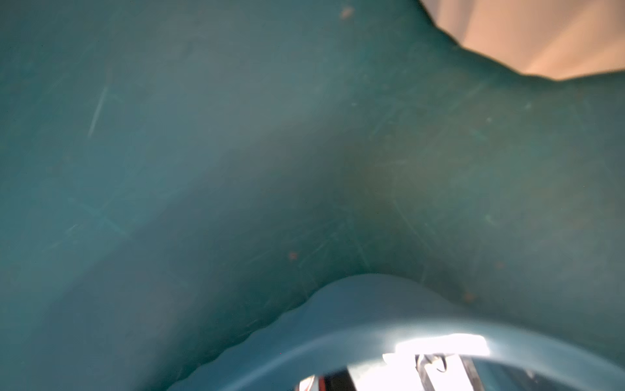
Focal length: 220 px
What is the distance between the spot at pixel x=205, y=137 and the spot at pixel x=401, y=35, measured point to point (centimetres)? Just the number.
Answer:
9.3
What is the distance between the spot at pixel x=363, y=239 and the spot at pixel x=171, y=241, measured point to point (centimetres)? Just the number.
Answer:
9.2
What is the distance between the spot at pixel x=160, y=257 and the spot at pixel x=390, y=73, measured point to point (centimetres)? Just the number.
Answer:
13.2
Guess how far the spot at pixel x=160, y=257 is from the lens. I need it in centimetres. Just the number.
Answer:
10.9
